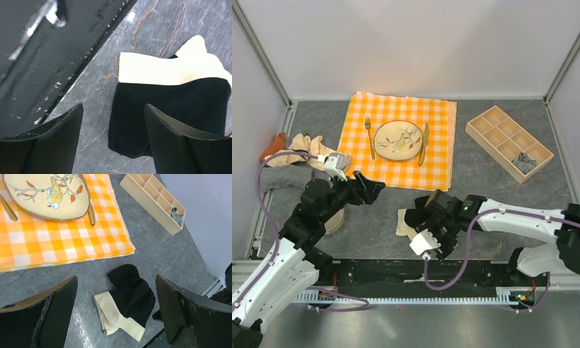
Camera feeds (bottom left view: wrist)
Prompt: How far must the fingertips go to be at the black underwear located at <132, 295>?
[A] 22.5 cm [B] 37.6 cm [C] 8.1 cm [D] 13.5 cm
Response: [A] 22.5 cm

